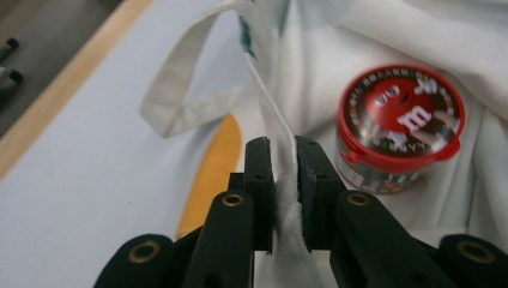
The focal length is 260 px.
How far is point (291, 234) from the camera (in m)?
0.08
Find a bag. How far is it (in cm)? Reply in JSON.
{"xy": [314, 42], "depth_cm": 21.5}
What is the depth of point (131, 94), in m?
0.31
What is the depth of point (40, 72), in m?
1.44
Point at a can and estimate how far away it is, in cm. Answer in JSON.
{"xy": [400, 118], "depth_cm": 13.9}
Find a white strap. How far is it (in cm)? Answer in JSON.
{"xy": [191, 114], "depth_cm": 25.9}
